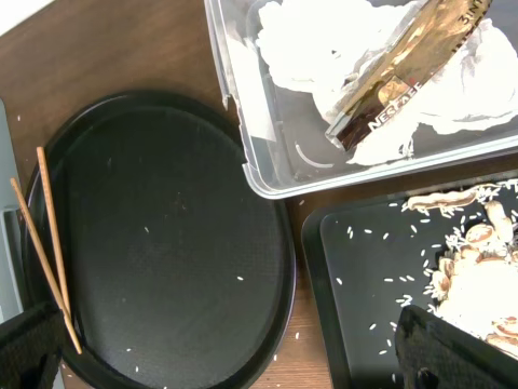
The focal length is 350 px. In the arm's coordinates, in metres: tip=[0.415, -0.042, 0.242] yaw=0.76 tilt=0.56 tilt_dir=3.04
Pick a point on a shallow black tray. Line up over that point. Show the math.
Shallow black tray: pixel (364, 259)
Where the gripper would land: (330, 230)
Gap right in the image ≈ 0.030 m
Gap up in the image ≈ -0.025 m
Image right, in the arm's axes = (cos(yaw), sin(yaw)) = (cos(0.76), sin(0.76)) = (0.725, 0.689)
Image up, in the arm's axes = (-sin(yaw), cos(yaw)) = (-0.689, 0.725)
Move = gap right × image right + gap up × image up = 0.030 × (0.725, 0.689) + (-0.025) × (-0.689, 0.725) = (0.039, 0.003) m
Goal = tip + move = (0.415, -0.042) + (0.039, 0.003) = (0.454, -0.039) m
Length of the move = √(0.039² + 0.003²) = 0.039 m
Lined up before moving (within 0.02 m)? 0.039 ≥ 0.02, so no
